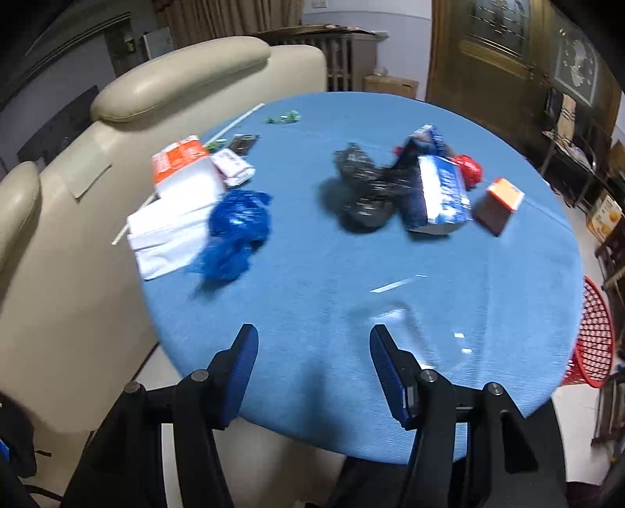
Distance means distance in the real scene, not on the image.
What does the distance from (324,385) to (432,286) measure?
0.464ft

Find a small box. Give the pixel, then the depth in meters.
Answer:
[500, 205], 0.225 meters

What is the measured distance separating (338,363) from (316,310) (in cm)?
5.3

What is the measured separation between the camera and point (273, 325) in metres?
0.210

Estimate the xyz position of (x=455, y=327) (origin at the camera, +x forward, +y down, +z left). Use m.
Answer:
(0.193, 0.056, -0.136)

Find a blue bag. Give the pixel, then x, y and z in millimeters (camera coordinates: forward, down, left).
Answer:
(237, 231), at (217, -35, 70)

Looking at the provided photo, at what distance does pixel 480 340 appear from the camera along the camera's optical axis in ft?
0.594

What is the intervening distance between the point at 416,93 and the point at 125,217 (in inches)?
102.78

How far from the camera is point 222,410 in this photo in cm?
6.2

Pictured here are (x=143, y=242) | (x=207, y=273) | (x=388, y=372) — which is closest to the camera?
(x=388, y=372)

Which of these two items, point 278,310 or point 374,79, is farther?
point 374,79

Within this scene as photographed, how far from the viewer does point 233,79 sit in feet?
1.536

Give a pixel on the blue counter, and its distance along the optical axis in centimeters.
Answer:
[488, 297], 20.5 centimeters

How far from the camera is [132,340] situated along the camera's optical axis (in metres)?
0.588

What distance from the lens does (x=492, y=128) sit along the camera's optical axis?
1630mm

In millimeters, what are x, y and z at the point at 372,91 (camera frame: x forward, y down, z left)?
(1688, -1601, -550)

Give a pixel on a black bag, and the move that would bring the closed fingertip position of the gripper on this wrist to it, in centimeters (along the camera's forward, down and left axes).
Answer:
[361,192], offset (10.6, -11.4, -5.2)

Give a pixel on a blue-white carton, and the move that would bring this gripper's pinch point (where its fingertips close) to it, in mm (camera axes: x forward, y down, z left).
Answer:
(441, 195), offset (93, -113, -141)

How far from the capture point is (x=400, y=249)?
0.247 meters

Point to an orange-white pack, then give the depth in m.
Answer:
[178, 164], 0.261 m

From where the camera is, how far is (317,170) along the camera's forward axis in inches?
13.34

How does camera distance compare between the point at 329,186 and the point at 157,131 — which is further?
the point at 157,131

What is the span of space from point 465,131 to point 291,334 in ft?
2.041
